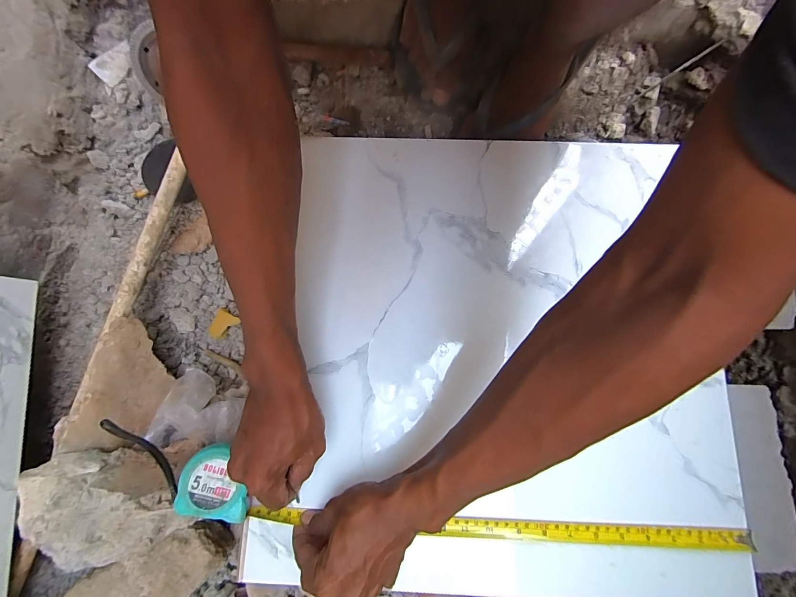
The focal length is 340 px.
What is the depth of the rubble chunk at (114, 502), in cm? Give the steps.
Opposite edges: (23, 539), (161, 473)
Actual size ≈ 16.3 cm
Size in pixels = √((161 - 23)² + (539 - 473)²) = 153 px
Depth = focal length · actual size / size in pixels = 340 · 16.3 / 153 = 36.2 cm
